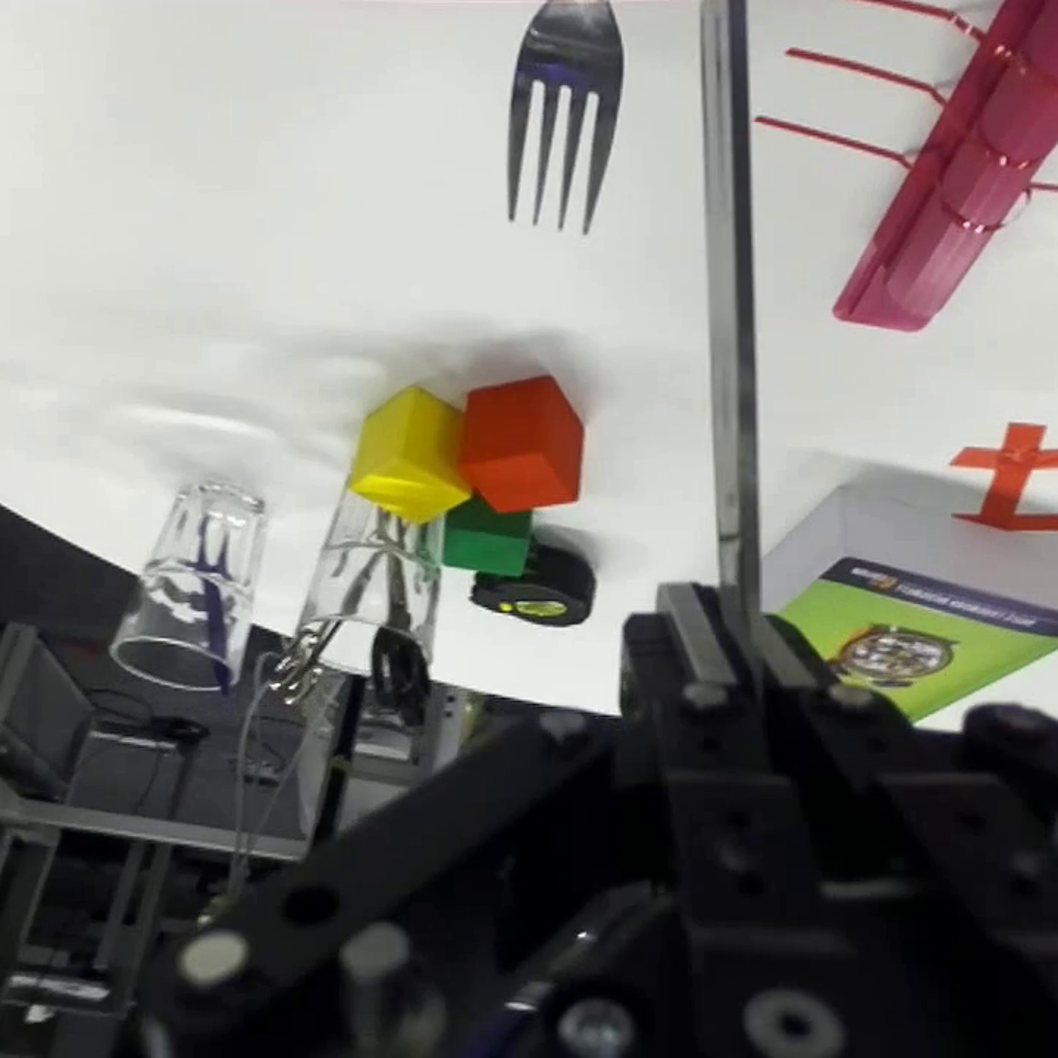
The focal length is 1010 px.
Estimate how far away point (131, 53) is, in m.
0.388
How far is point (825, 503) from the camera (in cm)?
59.1
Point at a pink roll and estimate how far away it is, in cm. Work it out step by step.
Location: (983, 160)
Opposite edges: (937, 118), (1034, 185)
Apparent size = sqrt((1034 - 937)^2 + (185 - 118)^2) = 118 px
Actual size ≈ 4.2 cm
Distance from the camera = focal length * actual size / apparent size = 1010 * 4.2 / 118 = 35.9 cm
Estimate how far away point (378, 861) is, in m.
0.098
